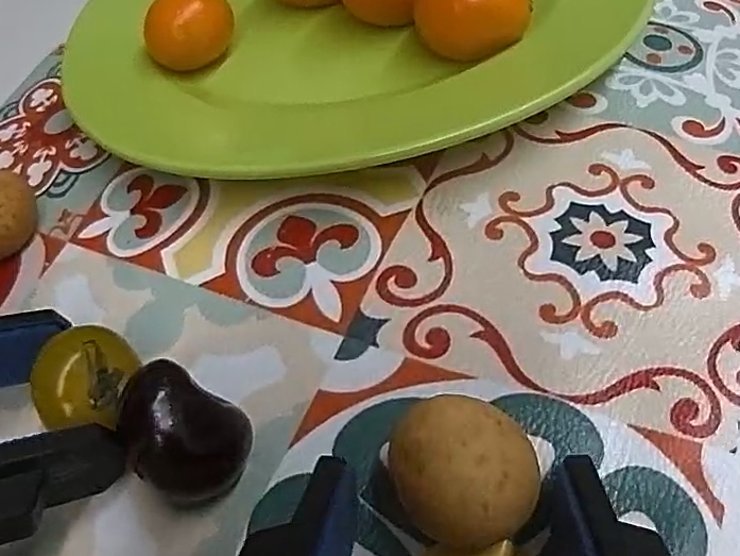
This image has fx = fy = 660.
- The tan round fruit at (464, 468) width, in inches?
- 1.0 inches.
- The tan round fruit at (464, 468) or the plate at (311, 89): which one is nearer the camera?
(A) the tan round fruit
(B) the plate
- A
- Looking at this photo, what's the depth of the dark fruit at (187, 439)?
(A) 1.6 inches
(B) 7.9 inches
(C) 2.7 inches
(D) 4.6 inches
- D
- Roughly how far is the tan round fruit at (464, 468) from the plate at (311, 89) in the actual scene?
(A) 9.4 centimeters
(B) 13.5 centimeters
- B
